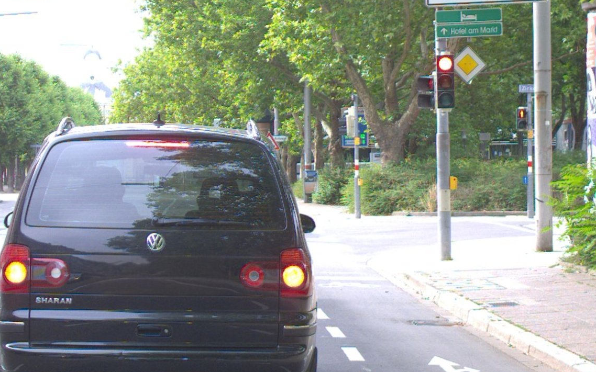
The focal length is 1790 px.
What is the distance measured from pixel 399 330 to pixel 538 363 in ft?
9.20

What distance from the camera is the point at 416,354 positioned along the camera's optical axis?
14783 millimetres

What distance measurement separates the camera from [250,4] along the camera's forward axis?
67296 mm

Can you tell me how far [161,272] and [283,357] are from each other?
0.75 m

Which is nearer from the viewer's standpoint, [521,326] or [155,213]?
[155,213]

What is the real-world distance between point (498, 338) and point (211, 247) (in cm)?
779

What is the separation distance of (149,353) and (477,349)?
21.8ft

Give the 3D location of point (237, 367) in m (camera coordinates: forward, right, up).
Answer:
(8.94, -0.30, -0.90)

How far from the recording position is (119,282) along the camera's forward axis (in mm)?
9045

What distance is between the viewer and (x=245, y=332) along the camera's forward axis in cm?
904

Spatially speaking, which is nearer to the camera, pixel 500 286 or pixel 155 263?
pixel 155 263

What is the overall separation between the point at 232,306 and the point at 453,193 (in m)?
41.8

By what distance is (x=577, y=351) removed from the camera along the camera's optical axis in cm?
1423

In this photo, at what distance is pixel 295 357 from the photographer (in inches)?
357

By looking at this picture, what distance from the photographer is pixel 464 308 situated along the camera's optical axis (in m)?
19.4

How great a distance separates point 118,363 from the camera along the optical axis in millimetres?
8964

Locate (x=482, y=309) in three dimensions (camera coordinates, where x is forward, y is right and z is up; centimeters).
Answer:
(1838, 188, -125)

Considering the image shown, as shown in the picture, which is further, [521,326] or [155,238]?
[521,326]

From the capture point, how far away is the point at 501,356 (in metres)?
14.8

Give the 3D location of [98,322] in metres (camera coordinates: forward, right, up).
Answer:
(9.07, -1.01, -0.69)

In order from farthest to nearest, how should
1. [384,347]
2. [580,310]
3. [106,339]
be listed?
[580,310] > [384,347] > [106,339]

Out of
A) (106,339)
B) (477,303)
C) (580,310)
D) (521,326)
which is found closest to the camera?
(106,339)

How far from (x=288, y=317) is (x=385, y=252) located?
21.7 m
